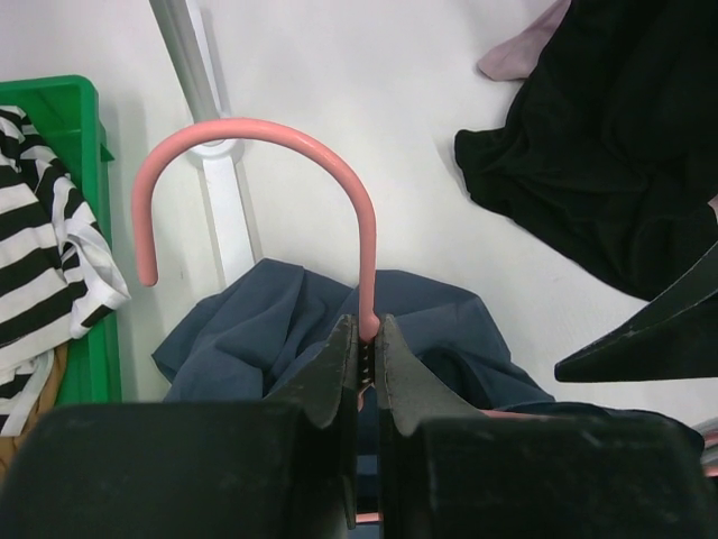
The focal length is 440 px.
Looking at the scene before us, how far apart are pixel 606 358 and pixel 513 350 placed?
0.803 ft

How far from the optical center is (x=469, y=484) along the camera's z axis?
30 mm

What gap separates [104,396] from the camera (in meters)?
0.32

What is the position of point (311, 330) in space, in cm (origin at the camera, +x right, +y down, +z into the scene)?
(-4.6, 5.1, 37.5)

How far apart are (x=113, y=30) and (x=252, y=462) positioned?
61.7 cm

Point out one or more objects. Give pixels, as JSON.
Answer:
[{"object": "salmon-pink hanger", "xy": [269, 139]}]

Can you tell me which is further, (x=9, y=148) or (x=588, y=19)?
(x=588, y=19)

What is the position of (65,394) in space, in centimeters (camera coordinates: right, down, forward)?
(-25.4, 10.6, 36.9)

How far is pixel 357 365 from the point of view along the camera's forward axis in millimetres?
99

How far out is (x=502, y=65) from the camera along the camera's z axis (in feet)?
1.69

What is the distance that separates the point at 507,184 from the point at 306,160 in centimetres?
21.5

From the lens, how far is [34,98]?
1.328ft

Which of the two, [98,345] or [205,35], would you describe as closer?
[98,345]

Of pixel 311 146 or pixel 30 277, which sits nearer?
pixel 311 146

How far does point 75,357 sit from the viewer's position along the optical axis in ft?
1.24

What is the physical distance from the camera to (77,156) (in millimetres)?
439

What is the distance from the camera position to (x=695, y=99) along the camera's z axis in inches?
15.55

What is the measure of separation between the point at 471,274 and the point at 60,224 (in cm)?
37.4
